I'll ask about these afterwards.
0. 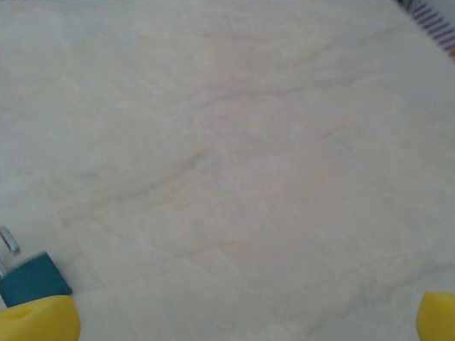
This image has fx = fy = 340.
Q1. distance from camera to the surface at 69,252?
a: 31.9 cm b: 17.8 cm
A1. b

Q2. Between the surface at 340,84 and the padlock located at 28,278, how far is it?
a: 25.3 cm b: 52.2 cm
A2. a

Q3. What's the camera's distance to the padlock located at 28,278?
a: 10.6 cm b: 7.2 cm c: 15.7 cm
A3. c

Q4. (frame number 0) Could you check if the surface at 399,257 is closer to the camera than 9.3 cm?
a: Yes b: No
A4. b

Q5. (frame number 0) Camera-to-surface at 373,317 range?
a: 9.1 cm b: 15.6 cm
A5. b

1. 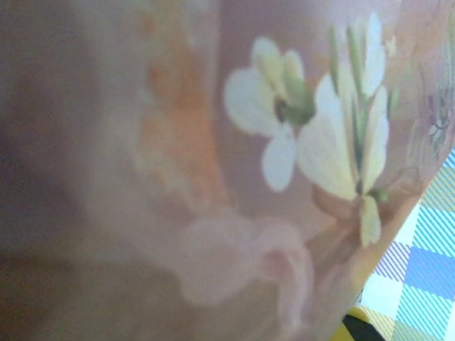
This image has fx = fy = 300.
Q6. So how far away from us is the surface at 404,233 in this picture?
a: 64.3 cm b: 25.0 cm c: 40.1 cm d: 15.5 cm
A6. a

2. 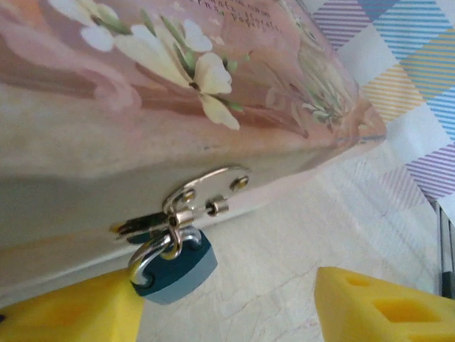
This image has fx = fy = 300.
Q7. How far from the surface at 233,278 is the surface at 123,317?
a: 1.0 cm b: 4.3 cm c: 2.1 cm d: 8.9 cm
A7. d

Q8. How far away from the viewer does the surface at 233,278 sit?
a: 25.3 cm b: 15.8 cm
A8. b

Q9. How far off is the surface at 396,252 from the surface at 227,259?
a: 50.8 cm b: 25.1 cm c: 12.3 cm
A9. b

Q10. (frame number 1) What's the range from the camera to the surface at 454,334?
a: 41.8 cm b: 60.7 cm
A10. b

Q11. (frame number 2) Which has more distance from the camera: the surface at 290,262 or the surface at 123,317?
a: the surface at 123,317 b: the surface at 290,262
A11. b

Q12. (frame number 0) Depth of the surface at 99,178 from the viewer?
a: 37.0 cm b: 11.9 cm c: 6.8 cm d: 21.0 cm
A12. d

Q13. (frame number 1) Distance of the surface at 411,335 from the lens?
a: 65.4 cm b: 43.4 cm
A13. a

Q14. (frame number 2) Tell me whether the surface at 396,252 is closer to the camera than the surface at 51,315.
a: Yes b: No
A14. b

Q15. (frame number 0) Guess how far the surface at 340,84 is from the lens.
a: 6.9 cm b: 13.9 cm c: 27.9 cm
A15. c

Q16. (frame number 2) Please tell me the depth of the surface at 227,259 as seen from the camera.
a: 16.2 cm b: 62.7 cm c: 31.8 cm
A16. a

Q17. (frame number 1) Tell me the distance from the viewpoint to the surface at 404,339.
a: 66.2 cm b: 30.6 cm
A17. a

